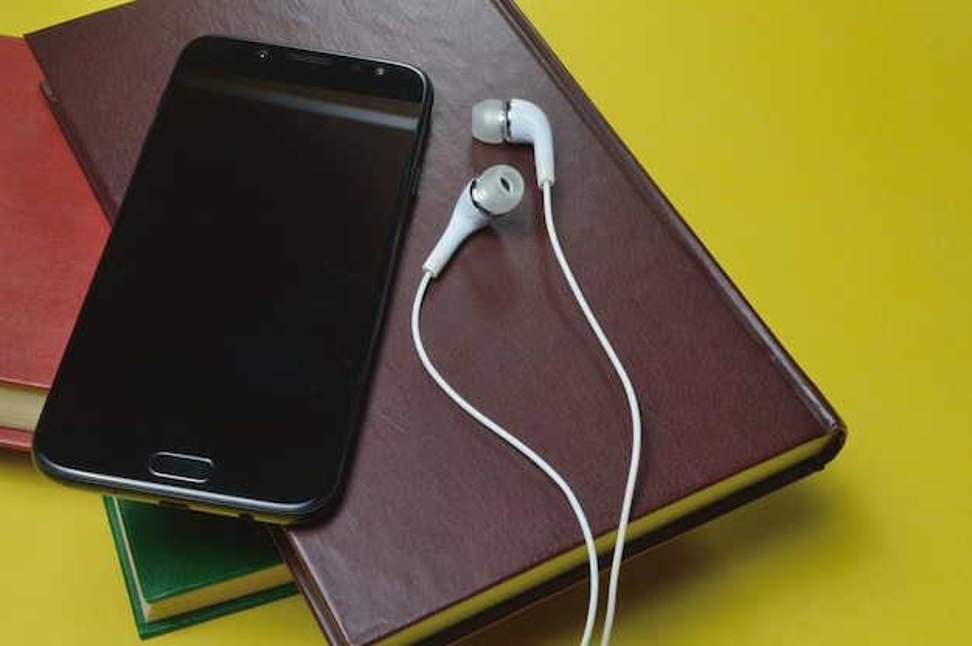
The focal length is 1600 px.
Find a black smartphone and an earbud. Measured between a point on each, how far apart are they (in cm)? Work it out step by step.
Black smartphone: at (244, 283), depth ≈ 46.9 cm
Earbud: at (477, 211), depth ≈ 47.9 cm
Offset in the image plane ≈ 7.2 cm
Depth offset = 47.9 - 46.9 = 1.0 cm
Total distance = √(offset in the image plane² + depth offset²) = √(7.2² + 1.0²) = 7.3 cm
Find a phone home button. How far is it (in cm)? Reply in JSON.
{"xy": [180, 466], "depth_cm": 43.3}
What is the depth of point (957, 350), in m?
0.546
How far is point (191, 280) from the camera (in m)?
0.468
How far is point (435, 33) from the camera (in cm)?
54.3
